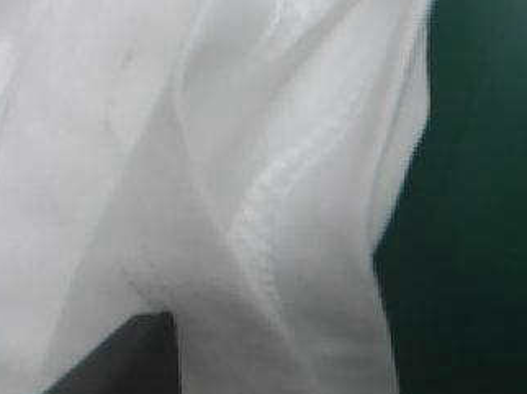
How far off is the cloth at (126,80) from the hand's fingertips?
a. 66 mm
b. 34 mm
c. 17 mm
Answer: a
